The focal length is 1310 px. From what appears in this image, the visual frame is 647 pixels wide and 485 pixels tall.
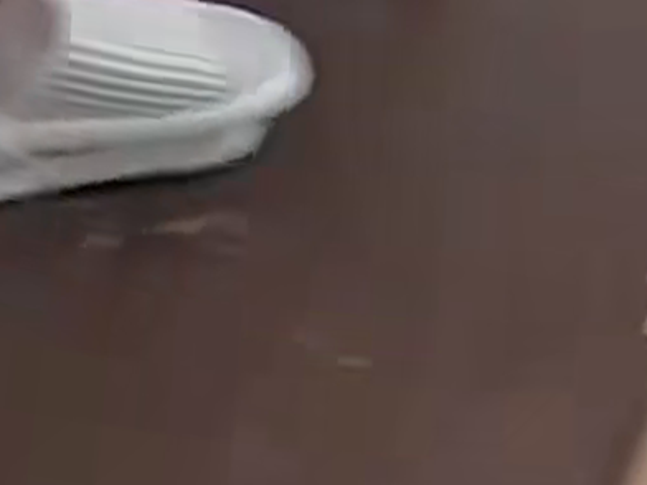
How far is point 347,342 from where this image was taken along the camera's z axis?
636 millimetres

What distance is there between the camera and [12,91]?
602 mm

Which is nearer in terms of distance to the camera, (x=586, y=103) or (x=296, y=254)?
(x=296, y=254)

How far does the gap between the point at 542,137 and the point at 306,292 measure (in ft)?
1.008

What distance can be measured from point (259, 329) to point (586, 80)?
14.58 inches

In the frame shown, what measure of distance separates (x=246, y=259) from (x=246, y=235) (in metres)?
0.013

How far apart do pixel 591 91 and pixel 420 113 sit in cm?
11.5

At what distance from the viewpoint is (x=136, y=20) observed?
2.090ft

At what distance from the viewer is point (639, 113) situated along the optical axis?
87.5 cm

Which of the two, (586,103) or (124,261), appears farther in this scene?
(586,103)

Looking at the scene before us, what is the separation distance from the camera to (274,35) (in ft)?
2.190

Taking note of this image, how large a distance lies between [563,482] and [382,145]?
36.9cm

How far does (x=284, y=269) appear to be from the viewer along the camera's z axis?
64.5cm

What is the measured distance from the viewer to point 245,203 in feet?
2.144

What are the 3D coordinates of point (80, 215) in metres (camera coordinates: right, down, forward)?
(-0.120, -0.013, 0.639)

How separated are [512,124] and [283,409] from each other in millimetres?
355

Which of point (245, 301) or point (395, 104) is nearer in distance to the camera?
point (245, 301)

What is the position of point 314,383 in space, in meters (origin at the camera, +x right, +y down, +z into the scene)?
(-0.005, 0.067, 0.627)

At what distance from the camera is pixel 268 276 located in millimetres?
643

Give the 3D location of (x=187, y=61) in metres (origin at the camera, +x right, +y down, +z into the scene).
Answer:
(-0.065, -0.087, 0.624)

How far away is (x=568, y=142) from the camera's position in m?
0.883
